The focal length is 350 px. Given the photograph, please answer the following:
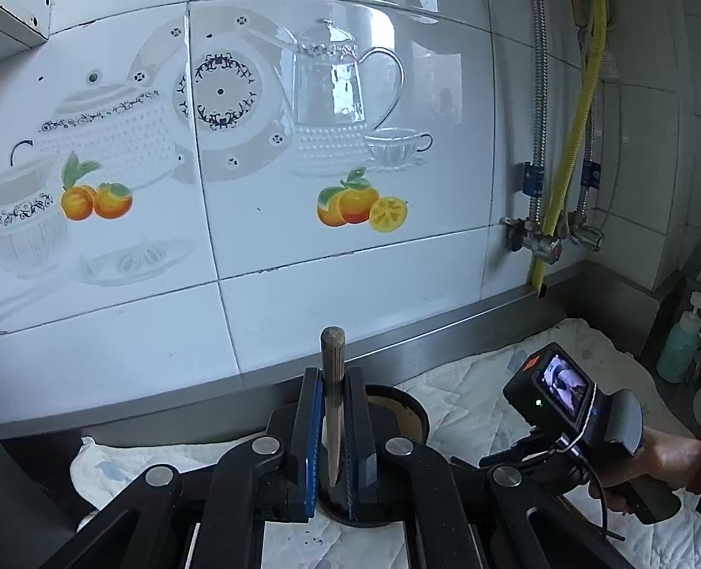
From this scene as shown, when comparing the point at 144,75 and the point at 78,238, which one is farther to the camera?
the point at 78,238

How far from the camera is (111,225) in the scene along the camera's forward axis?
0.235m

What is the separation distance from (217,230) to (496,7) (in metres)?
0.417

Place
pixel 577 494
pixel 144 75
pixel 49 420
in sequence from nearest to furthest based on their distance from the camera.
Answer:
pixel 144 75
pixel 49 420
pixel 577 494

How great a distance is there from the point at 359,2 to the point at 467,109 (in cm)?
16.6

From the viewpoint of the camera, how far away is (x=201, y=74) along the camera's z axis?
0.222 metres

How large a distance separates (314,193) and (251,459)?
0.267 metres

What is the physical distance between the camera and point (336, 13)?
0.798 feet

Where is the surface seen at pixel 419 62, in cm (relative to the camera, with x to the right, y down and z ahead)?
(7.1, -22.2, 29.5)

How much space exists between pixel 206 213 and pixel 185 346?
0.130 meters

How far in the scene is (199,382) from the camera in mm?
328

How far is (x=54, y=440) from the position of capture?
0.238 metres

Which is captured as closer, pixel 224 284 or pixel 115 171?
pixel 115 171

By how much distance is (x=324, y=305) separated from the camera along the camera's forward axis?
36.0 cm

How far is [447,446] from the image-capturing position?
37.7 centimetres

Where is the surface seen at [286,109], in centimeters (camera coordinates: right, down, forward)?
(-5.2, -14.7, 26.5)

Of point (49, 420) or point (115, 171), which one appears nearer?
point (115, 171)

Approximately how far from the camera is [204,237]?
277mm

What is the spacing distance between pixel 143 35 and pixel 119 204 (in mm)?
142

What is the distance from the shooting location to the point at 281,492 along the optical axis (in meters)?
0.065

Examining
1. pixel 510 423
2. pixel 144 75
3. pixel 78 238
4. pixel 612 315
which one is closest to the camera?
pixel 144 75

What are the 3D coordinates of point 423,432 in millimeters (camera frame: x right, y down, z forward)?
(63, 127, 279)

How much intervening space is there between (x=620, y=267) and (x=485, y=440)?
436 mm
